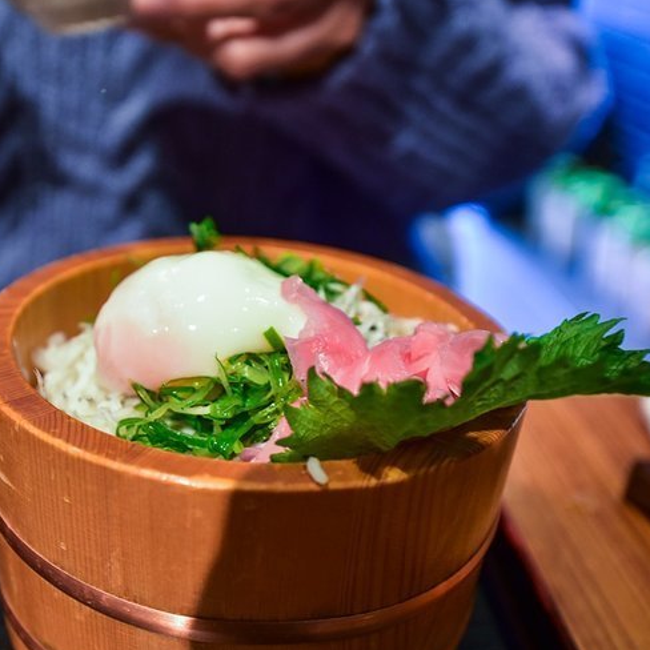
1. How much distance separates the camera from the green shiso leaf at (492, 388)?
The camera is 0.239 m from the green shiso leaf at (492, 388).
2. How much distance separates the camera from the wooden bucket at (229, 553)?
The camera is 0.241 m from the wooden bucket at (229, 553).
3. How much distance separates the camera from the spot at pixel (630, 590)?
The camera is 0.350 m from the spot at pixel (630, 590).
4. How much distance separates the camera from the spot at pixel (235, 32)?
The camera is 0.421 m from the spot at pixel (235, 32).
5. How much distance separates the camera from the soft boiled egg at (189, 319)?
The camera is 0.287 m from the soft boiled egg at (189, 319).
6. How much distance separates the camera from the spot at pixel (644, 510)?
The camera is 0.388 m from the spot at pixel (644, 510).
